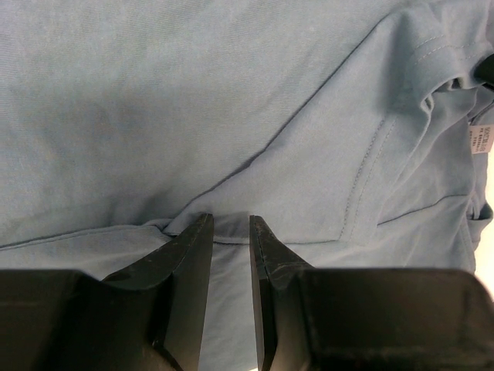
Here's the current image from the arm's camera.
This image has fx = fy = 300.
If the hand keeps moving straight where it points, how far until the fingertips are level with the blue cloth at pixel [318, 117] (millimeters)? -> 50 mm
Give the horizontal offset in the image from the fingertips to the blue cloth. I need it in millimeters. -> 46 mm right
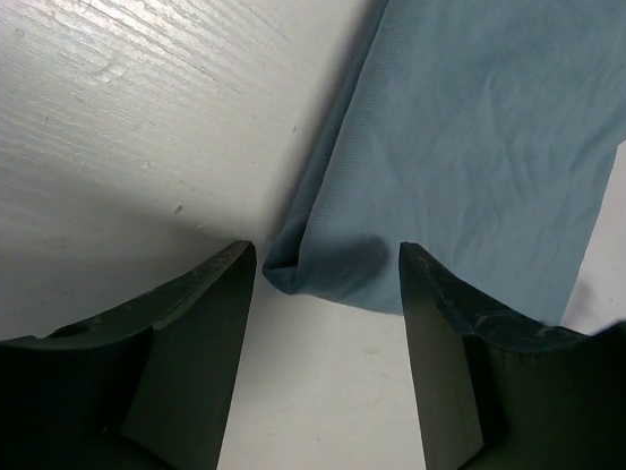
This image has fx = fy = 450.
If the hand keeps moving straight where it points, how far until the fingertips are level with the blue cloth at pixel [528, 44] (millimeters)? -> 87 mm
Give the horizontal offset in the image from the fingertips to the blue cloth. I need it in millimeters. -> 84 mm right
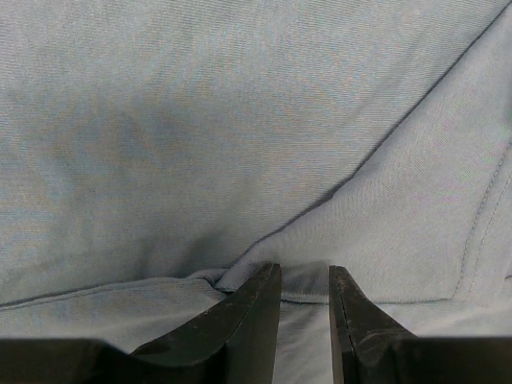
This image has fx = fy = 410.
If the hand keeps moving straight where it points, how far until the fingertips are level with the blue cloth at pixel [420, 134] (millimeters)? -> 48 mm
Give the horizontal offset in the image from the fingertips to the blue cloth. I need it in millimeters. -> 45 mm right
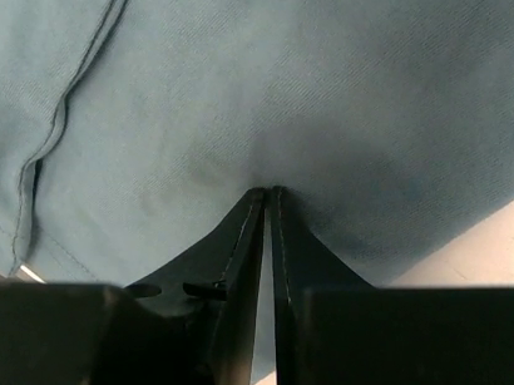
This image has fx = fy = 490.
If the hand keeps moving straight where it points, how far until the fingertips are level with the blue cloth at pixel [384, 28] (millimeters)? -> 14 mm
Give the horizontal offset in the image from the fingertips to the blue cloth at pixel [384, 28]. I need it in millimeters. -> 29 mm right
